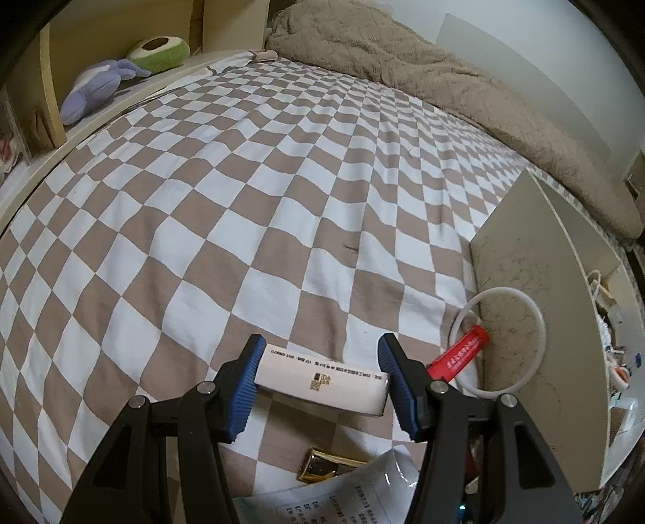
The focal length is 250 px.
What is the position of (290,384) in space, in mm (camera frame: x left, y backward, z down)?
(12, -93, 43)

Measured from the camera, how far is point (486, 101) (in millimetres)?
519

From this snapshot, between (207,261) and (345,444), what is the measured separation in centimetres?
14.6

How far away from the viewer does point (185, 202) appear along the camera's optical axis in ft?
0.587

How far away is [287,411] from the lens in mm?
123

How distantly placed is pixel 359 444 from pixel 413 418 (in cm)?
7.6

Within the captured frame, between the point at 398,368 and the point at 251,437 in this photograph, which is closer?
the point at 398,368

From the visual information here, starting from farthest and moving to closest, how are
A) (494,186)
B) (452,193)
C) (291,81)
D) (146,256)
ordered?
1. (291,81)
2. (494,186)
3. (452,193)
4. (146,256)

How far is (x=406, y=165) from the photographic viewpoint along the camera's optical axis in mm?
304

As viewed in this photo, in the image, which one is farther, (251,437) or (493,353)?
(493,353)

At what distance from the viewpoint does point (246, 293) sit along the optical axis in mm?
155

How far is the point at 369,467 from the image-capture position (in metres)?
0.097

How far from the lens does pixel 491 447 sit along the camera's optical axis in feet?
0.162

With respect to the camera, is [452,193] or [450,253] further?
[452,193]

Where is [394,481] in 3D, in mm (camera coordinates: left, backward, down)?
(-39, -94, 109)

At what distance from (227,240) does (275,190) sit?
2.90 inches

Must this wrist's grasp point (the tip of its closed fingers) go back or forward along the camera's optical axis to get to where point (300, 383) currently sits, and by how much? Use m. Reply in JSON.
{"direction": "back", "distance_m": 0.038}

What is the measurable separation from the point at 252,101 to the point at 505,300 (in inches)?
16.94

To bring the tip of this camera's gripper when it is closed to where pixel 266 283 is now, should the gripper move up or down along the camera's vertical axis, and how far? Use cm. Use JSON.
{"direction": "up", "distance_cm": 3.0}

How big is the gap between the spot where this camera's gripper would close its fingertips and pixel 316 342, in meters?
0.021

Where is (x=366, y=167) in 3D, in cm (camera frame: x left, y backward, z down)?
(-5.4, -26.7, -12.8)

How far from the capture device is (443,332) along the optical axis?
7.00 inches

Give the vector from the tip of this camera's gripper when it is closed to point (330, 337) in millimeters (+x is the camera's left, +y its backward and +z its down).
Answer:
(-7, -24, 4)

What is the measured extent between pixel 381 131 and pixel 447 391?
397mm

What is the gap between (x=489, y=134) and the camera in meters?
0.572

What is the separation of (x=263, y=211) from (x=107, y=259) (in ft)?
0.440

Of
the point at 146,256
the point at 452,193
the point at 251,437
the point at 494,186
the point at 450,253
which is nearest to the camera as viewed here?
the point at 251,437
